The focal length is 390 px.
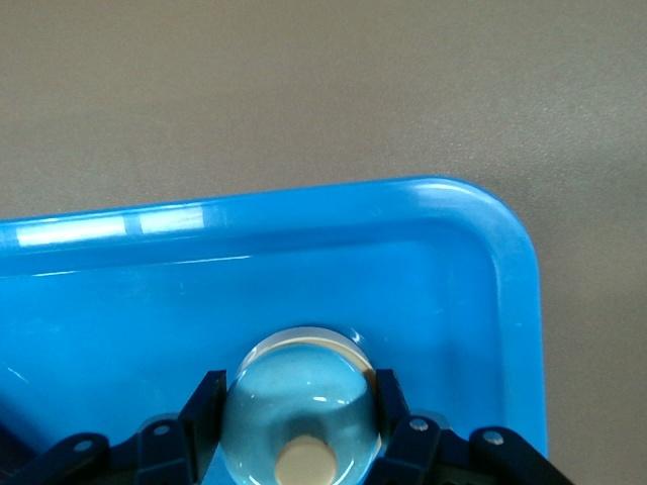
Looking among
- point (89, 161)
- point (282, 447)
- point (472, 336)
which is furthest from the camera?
point (89, 161)

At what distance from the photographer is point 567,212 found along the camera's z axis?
0.156 metres

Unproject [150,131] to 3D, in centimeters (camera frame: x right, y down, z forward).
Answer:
(-7.6, -4.8, 16.7)

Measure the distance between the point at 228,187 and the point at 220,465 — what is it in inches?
4.94

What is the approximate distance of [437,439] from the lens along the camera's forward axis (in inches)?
4.20

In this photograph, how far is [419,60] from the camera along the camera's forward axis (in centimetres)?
15.5

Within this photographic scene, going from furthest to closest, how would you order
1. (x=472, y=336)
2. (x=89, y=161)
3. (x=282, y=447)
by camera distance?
(x=89, y=161), (x=472, y=336), (x=282, y=447)

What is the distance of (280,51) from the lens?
6.27 inches

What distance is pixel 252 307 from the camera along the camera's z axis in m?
0.168

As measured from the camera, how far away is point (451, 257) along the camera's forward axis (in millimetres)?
155

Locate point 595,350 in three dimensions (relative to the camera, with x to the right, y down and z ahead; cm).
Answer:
(11.1, 4.4, 16.0)

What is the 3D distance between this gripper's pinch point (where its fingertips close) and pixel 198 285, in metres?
0.061

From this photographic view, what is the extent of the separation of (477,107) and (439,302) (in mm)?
80

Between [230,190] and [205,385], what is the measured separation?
3.09 inches

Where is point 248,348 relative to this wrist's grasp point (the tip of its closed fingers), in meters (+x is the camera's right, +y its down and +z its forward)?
(-0.023, -0.014, 0.006)

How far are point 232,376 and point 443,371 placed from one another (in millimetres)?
91

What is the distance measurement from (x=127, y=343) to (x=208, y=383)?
0.184ft

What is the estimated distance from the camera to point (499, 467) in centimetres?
9.3

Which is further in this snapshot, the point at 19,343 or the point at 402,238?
the point at 19,343

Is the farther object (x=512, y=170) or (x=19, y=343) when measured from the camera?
(x=19, y=343)

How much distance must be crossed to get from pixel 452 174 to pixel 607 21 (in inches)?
3.16

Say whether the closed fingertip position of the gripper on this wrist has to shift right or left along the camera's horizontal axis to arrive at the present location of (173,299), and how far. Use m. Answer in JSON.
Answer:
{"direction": "left", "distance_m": 0.056}

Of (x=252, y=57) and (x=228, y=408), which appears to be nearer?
(x=228, y=408)

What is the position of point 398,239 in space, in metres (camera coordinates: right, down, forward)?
(0.029, -0.002, 0.156)

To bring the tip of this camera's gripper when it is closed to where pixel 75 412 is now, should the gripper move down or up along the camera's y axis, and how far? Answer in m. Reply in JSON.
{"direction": "down", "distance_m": 0.019}

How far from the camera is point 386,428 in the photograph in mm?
124

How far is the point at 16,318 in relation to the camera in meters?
0.178
